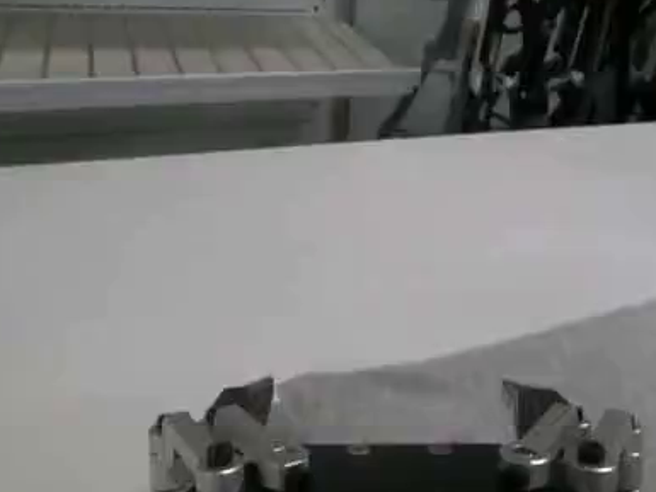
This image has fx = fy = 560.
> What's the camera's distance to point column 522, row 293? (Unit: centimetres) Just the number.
32.5
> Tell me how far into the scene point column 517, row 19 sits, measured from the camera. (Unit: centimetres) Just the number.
100.4
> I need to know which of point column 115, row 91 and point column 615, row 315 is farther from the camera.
point column 115, row 91
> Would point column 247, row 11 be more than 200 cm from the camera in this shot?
No
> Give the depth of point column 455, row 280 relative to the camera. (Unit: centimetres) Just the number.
33.2
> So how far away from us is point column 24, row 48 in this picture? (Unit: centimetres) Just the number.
82.4
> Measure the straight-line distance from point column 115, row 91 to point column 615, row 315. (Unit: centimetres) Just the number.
66.7
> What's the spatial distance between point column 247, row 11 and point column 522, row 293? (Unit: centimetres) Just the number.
92.9
